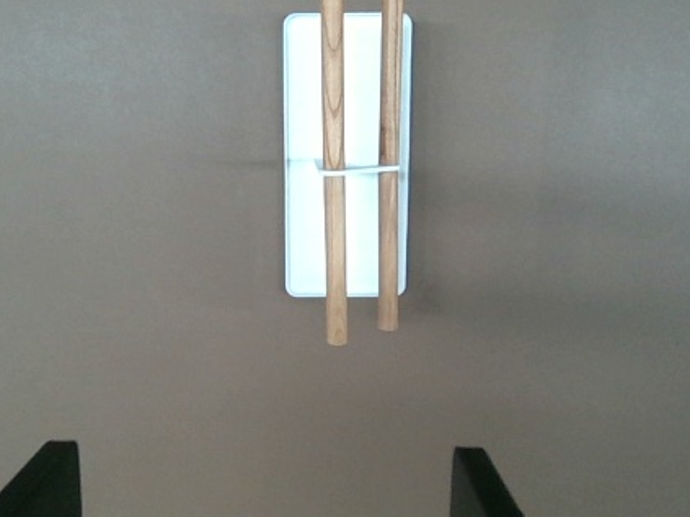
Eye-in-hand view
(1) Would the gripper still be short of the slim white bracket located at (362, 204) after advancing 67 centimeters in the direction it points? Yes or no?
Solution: No
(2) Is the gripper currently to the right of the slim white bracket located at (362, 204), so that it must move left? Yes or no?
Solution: No
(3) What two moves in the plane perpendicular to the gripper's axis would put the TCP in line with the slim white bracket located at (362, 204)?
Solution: 5.5 centimeters right, 6.3 centimeters up
